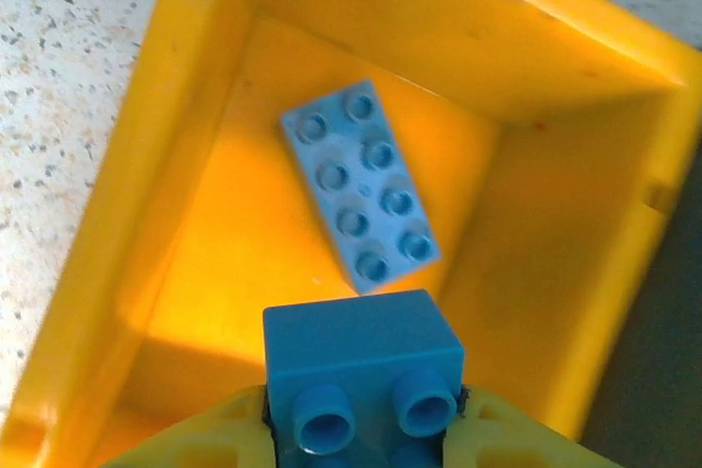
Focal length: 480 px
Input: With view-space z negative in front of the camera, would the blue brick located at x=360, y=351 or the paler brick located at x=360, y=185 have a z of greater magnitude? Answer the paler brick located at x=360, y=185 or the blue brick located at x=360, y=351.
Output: The paler brick.
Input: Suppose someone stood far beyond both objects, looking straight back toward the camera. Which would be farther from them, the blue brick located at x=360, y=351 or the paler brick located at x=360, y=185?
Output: The blue brick.
